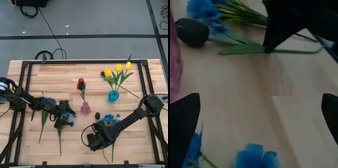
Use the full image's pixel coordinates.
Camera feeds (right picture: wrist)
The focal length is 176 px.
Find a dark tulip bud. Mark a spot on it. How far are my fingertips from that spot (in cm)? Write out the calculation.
Where the fingertips would meet: pixel (264, 102), depth ≈ 11.0 cm
Dark tulip bud: pixel (193, 31), depth ≈ 23.0 cm
Forward = object depth − fingertip depth = 23.0 − 11.0 = 12.0 cm
Right of the fingertips ≈ -8.3 cm
Down from the fingertips ≈ -7.2 cm
Straight-line distance = √(forward² + right² + down²) = √(12.0² + (-8.3)² + (-7.2)²) = 16.3 cm
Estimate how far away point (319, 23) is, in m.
0.19
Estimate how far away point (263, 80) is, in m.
0.25
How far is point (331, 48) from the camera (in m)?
0.41
